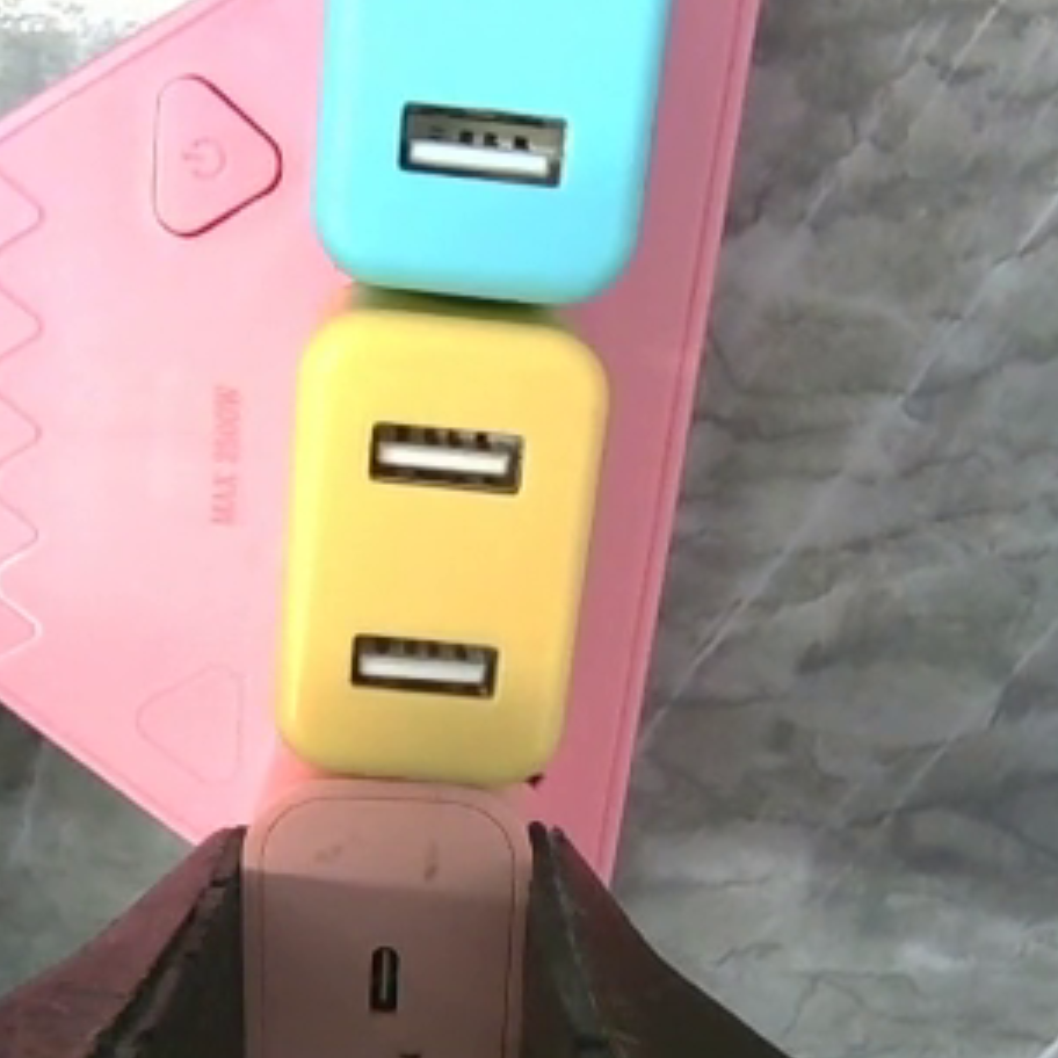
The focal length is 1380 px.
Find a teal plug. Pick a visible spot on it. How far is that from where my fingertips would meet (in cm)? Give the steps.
Where the fingertips would meet: at (384, 869), depth ≈ 14.9 cm
Teal plug: at (502, 50), depth ≈ 11.2 cm
Ahead = object depth - fingertip depth = 11.2 - 14.9 = -3.7 cm
Right of the fingertips ≈ 1.1 cm
Down from the fingertips ≈ -7.2 cm
Total distance = √(ahead² + right² + down²) = √((-3.7)² + 1.1² + (-7.2)²) = 8.2 cm
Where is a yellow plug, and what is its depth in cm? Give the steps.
Position in the image: (443, 569)
Edge pixels: (414, 778), (461, 314)
Apparent span = √((461 - 414)² + (778 - 314)²) = 466 px
True span ≈ 4.5 cm
Depth = focal length × true span / apparent span = 1380 × 4.5 / 466 = 13.3 cm
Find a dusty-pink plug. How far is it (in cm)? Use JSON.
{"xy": [381, 986], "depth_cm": 13.9}
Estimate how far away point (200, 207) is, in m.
0.145
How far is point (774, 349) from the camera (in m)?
0.179
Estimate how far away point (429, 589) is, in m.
0.132
